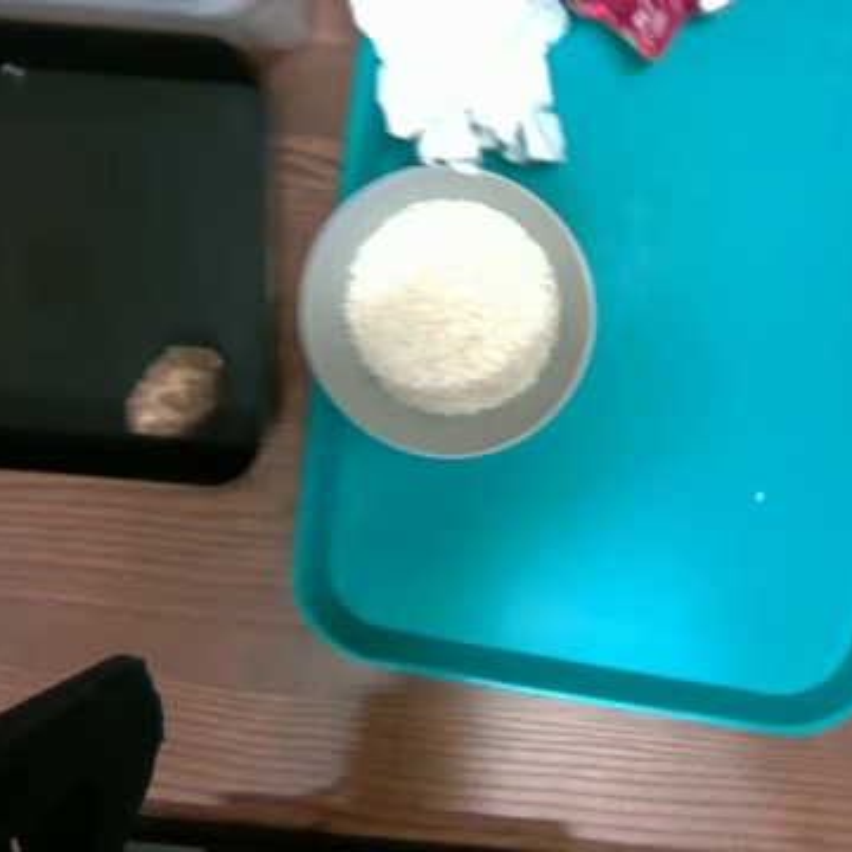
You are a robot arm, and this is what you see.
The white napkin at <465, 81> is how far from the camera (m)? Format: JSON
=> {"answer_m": 0.316}
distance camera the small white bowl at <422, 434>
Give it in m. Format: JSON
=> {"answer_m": 0.339}
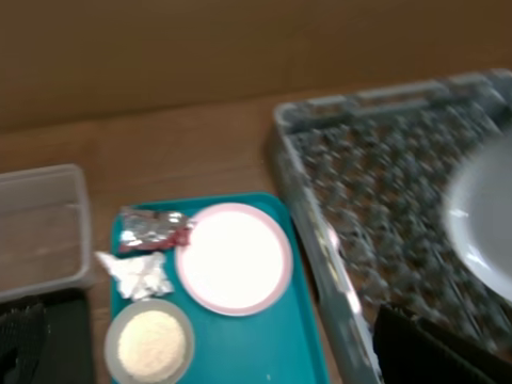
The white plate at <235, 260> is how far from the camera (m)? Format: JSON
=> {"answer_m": 0.572}
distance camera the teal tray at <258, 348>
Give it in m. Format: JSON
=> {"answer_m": 0.515}
